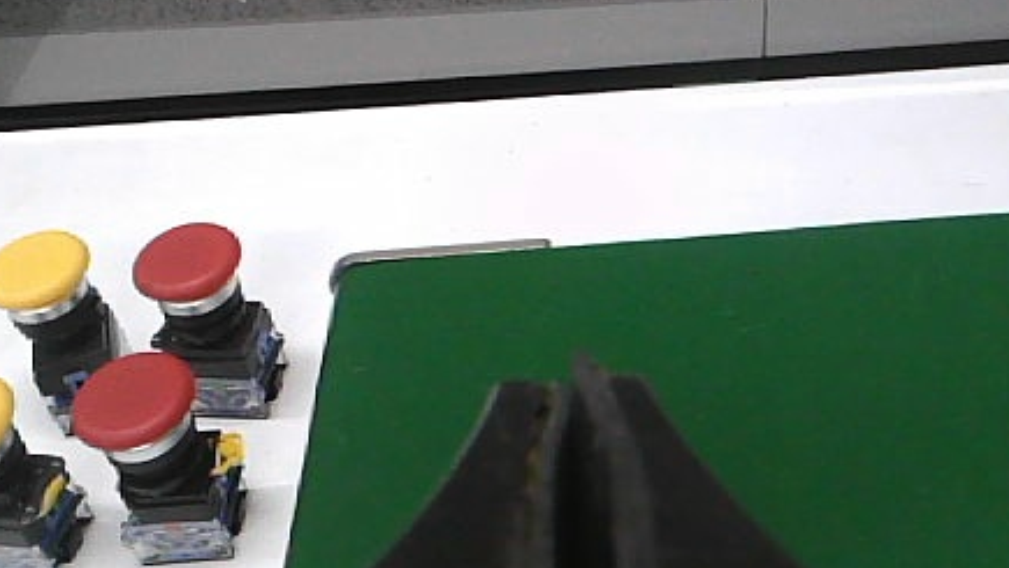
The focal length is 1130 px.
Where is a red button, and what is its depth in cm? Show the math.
Position in the image: (182, 265)
Endpoints: (135, 270), (240, 255)
Size in pixels = sqrt((240 - 135)^2 + (270 - 255)^2) = 106 px
Actual size ≈ 3.7 cm
Depth = focal length * actual size / size in pixels = 1130 * 3.7 / 106 = 39.4 cm
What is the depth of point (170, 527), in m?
0.383
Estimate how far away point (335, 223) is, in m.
0.530
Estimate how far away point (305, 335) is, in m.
0.478
